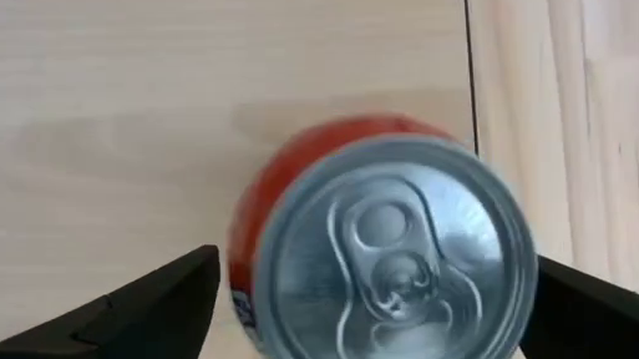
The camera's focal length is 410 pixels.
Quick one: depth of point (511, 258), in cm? 8.2
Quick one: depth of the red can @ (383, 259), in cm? 8.0
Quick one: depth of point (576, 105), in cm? 26.9
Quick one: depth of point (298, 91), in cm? 20.3
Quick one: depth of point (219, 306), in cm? 22.4
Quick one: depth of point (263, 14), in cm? 19.8
